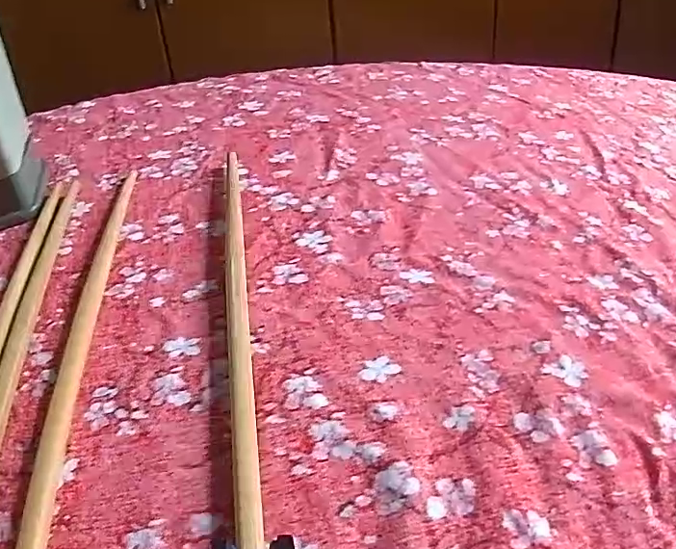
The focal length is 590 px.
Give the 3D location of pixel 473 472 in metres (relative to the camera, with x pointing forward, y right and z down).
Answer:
(0.139, 0.034, 0.047)

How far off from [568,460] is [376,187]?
13.9 cm

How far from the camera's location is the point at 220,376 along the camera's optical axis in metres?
0.164

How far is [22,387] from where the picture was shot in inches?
6.40

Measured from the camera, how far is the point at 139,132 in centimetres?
29.8

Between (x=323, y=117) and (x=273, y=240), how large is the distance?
11.0 cm

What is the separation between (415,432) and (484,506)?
2.7 cm

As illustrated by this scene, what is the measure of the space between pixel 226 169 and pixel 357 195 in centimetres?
6.0

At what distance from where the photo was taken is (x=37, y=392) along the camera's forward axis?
6.34 inches

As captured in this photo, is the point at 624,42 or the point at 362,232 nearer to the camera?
the point at 362,232

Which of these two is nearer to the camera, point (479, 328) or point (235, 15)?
point (479, 328)

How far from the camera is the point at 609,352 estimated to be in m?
0.172

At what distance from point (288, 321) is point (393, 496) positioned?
0.068m

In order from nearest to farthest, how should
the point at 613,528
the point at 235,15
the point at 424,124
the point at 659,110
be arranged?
the point at 613,528 < the point at 424,124 < the point at 659,110 < the point at 235,15

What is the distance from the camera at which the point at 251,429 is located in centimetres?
14.7

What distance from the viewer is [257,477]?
135 millimetres

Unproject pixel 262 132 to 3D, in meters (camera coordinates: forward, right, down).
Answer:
(0.288, -0.035, -0.071)

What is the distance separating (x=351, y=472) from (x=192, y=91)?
267mm

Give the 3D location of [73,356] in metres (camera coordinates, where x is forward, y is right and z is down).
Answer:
(0.164, -0.078, 0.023)

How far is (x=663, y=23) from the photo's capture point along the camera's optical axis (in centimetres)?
144.6

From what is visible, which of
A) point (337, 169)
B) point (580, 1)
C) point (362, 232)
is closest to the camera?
point (362, 232)

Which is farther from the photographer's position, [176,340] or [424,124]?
[424,124]

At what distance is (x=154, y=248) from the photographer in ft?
0.702
